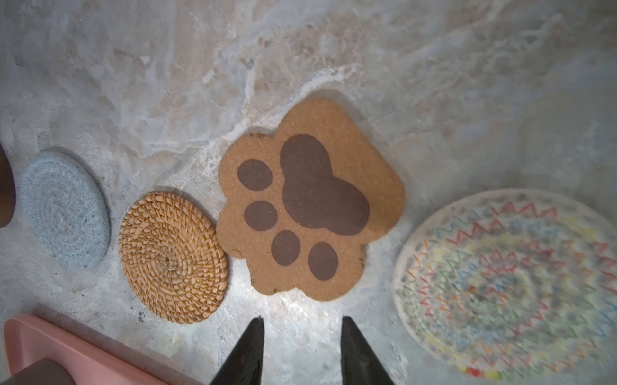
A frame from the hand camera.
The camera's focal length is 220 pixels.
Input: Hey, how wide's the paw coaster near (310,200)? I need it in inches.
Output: Approximately 4.6 in
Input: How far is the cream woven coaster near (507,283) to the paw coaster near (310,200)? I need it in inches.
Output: Approximately 4.8 in
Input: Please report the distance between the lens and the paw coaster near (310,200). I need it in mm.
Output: Approximately 144 mm
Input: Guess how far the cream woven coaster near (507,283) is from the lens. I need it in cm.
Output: Approximately 12.4 cm
